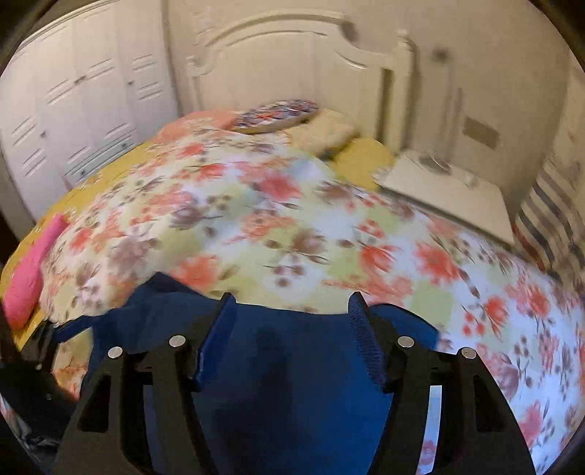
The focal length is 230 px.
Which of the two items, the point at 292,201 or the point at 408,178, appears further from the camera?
the point at 408,178

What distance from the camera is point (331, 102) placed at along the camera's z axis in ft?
3.112

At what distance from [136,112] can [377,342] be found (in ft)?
7.295

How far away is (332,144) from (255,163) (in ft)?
1.699

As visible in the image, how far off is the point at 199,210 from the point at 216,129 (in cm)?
31.7

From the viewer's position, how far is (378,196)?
15.46 inches

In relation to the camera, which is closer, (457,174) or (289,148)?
(289,148)

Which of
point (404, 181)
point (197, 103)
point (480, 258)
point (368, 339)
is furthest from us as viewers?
point (197, 103)

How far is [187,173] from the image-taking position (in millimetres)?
387

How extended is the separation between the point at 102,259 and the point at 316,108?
0.980 metres

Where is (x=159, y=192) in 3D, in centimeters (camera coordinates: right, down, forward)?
(-24.9, -9.0, 35.7)

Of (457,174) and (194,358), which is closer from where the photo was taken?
(194,358)

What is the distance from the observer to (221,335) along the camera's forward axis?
0.088 meters

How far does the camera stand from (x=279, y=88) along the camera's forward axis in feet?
3.456

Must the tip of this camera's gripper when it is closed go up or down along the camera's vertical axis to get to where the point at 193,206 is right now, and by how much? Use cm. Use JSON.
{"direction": "up", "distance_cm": 9.6}

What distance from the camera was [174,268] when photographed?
0.304 m

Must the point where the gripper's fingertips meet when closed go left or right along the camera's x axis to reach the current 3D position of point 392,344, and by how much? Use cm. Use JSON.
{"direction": "right", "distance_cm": 3.6}

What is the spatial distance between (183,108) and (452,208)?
2182mm

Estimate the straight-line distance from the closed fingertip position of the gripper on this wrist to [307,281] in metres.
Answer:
0.154

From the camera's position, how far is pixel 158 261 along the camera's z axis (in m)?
0.295

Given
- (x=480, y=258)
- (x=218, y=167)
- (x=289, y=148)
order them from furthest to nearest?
(x=289, y=148) → (x=218, y=167) → (x=480, y=258)

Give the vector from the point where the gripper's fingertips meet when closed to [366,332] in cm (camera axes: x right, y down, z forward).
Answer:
(3.0, 0.2, -4.2)

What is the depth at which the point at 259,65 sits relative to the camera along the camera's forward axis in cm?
99.8

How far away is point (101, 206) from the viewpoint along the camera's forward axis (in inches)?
14.06

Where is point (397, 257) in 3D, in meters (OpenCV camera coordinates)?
(0.147, 0.023, 0.298)

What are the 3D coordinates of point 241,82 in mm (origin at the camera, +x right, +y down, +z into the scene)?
(-330, -1008, 1142)

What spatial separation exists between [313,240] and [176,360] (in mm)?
279
